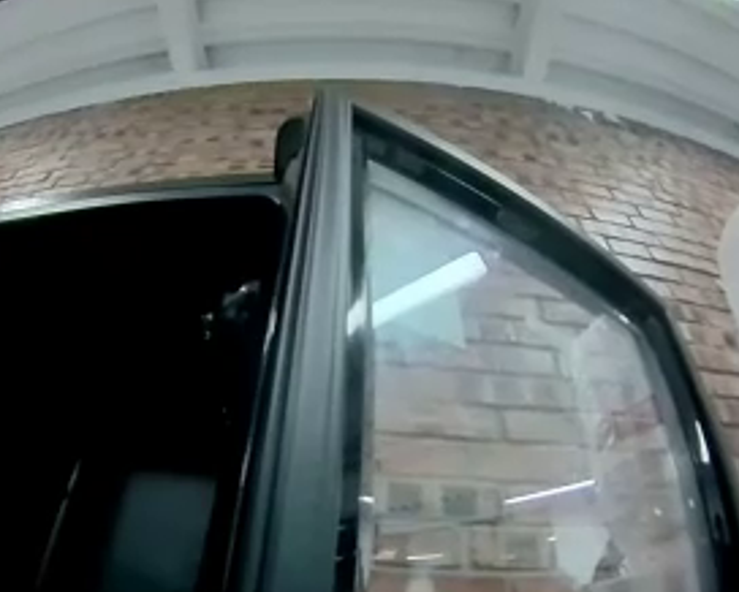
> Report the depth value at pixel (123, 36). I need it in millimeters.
1658 millimeters
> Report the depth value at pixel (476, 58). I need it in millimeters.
1864 millimeters
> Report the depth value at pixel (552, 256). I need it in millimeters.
324 millimeters
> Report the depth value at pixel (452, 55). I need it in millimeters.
1856 millimeters
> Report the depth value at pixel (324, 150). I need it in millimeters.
195 millimeters
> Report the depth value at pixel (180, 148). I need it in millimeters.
1135 millimeters
